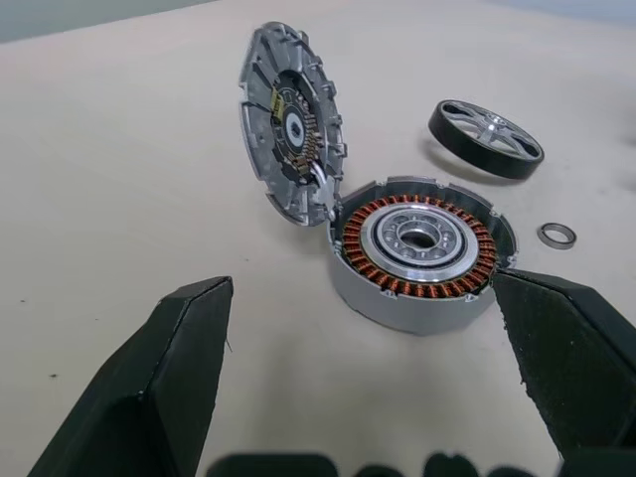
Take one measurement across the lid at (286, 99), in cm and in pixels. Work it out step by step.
Actual size ≈ 8.4 cm
Opposite edges: (271, 22), (312, 224)
Size in pixels = √((312 − 271)² + (224 − 22)²) = 206 px
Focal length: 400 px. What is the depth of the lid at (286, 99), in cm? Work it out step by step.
Distance from the camera = focal length × actual size / size in pixels = 400 × 8.4 / 206 = 16.3 cm
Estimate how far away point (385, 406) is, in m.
0.144
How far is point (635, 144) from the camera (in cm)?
29.2
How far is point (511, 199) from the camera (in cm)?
24.2
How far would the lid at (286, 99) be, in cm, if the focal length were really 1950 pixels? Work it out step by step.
Distance from the camera = focal length × actual size / size in pixels = 1950 × 8.4 / 206 = 79.5 cm
